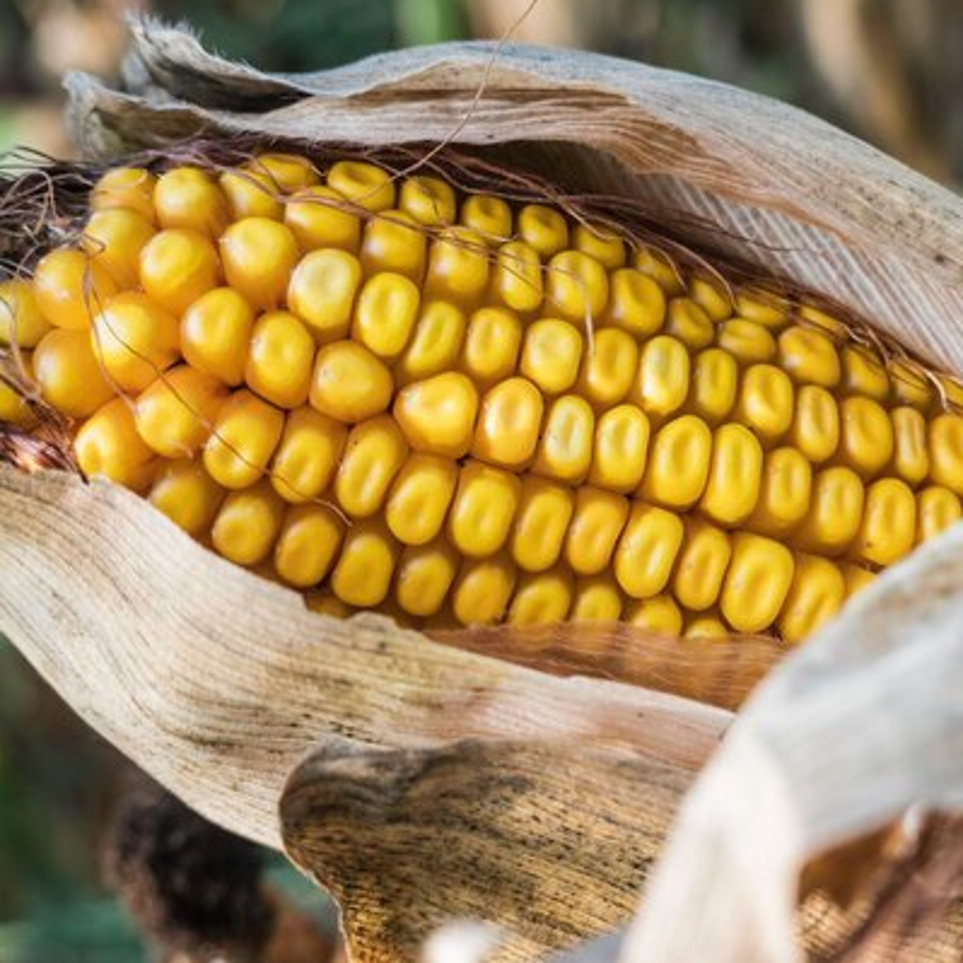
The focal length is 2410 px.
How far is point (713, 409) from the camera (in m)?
0.266
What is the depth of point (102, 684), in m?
0.258
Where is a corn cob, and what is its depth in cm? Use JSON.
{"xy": [479, 401], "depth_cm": 25.8}
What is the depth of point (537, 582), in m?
0.262
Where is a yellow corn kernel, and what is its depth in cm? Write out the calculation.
Location: (756, 582)
Edges: (746, 633), (763, 537)
Span in pixels = sqrt((763 - 746)^2 + (633 - 537)^2) = 97 px
True span ≈ 1.1 cm
Distance = focal length * true span / span in pixels = 2410 * 1.1 / 97 = 27.3 cm
